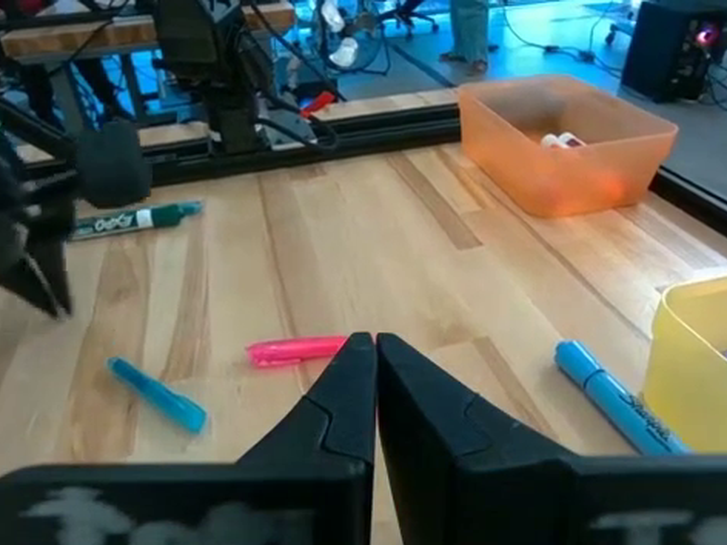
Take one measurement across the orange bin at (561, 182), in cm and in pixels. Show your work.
Real size ≈ 18.4 cm
Edge pixels: (466, 154), (675, 134)
Size in the image = sqrt((675 - 466)^2 + (154 - 134)^2) = 210 px
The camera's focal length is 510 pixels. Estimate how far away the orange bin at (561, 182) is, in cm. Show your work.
Depth = focal length * real size / size in the image = 510 * 18.4 / 210 = 44.7 cm
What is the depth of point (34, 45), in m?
1.297
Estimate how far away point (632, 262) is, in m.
0.373
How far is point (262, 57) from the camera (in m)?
0.486
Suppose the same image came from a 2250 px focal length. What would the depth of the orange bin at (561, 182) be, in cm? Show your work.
Depth = focal length * real size / size in the image = 2250 * 18.4 / 210 = 197.1 cm
